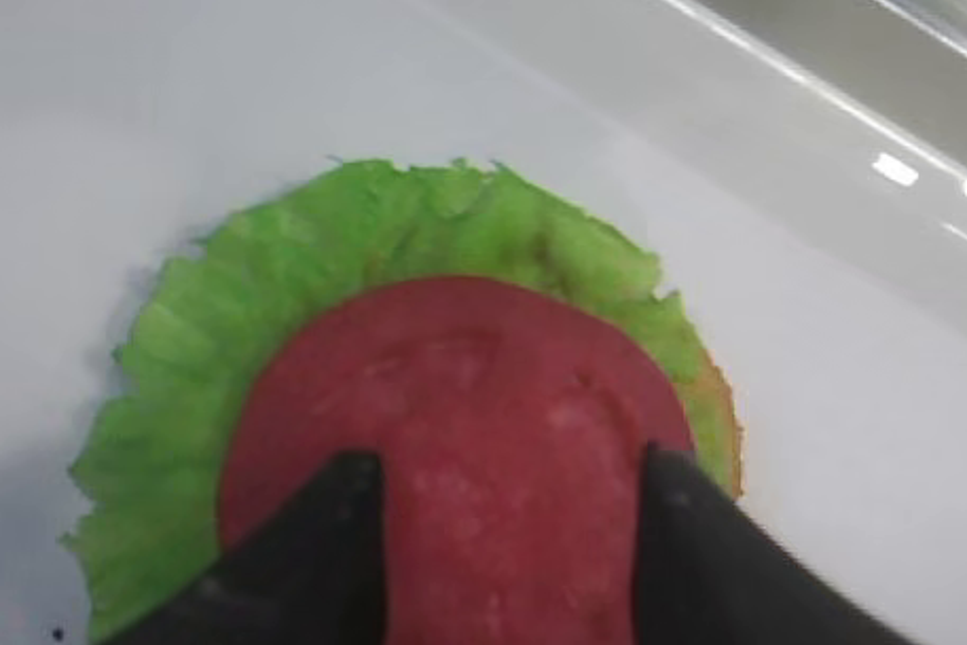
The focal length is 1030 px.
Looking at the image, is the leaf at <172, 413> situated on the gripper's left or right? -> Left.
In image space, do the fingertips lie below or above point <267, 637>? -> Above.
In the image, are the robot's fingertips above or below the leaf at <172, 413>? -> Below.
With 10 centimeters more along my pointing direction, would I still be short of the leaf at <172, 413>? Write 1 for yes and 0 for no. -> 0
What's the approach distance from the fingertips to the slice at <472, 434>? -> Around 4.2 centimeters.
